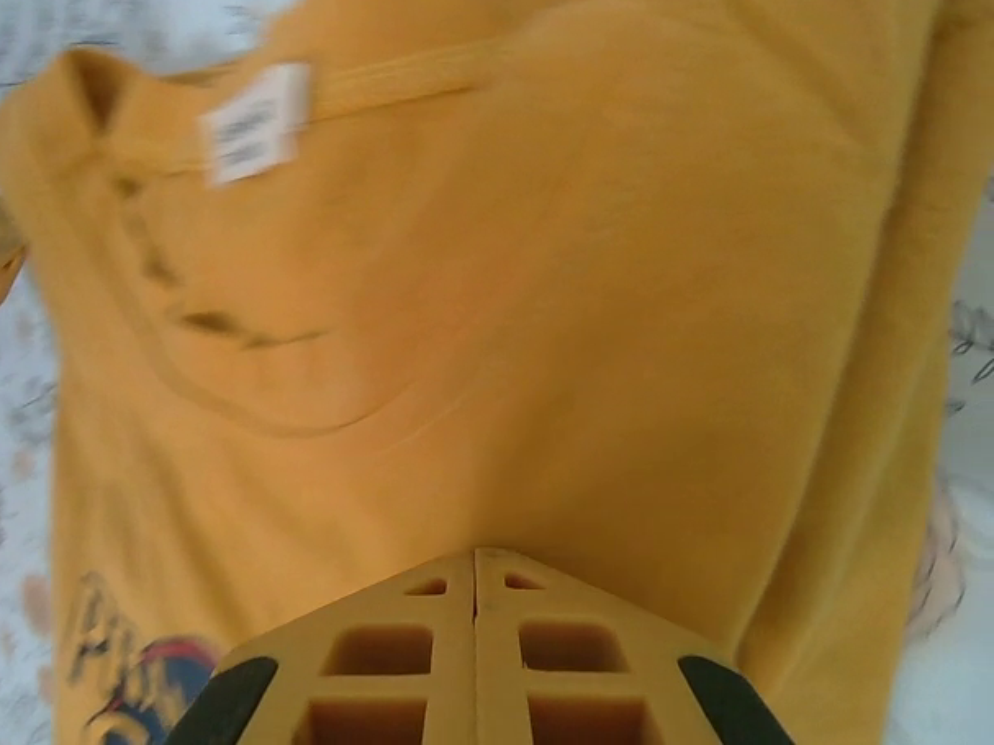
The fabric located at [344, 369] lies ahead of the gripper tips, along the gripper axis, by 37 millimeters.
To point right at the fabric located at [344, 369], I need to shift 24 millimeters to the left and 16 millimeters up.
